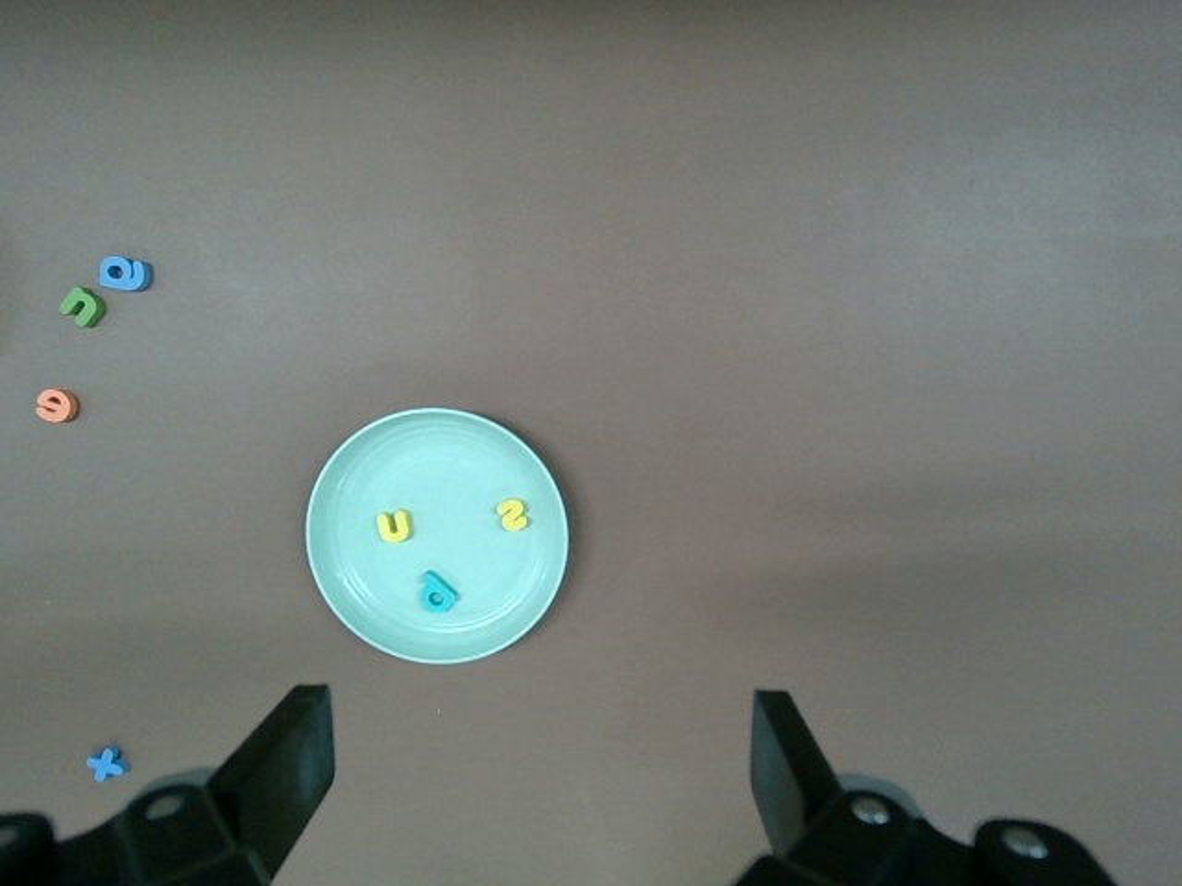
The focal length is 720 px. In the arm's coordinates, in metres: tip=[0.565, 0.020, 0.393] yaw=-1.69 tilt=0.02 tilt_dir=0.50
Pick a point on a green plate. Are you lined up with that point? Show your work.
Green plate: at (446, 464)
Spot straight below the gripper: (584, 474)
Gap right in the picture ≈ -0.106 m
Gap up in the picture ≈ 0.009 m
Picture right, in the arm's axes = (cos(yaw), sin(yaw)) = (cos(-1.69), sin(-1.69)) = (-0.119, -0.993)
Picture up, in the arm's axes = (-sin(yaw), cos(yaw)) = (0.993, -0.119)
Move = gap right × picture right + gap up × picture up = -0.106 × (-0.119, -0.993) + 0.009 × (0.993, -0.119) = (0.022, 0.104) m
New position = tip + move = (0.565, 0.020) + (0.022, 0.104) = (0.587, 0.124) m
Length of the move = √(0.022² + 0.104²) = 0.106 m
Lined up (within 0.02 m)? 0.106 ≥ 0.02, so no
